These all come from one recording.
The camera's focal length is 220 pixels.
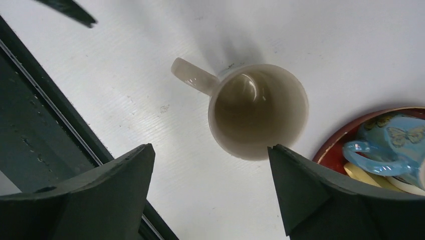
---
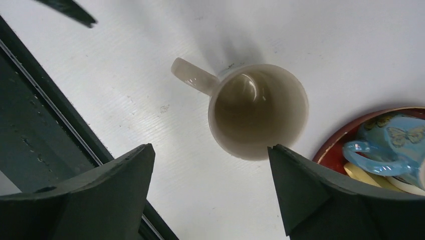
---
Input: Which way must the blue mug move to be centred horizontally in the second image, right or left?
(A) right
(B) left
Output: B
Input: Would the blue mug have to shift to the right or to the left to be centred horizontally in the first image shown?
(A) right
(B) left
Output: B
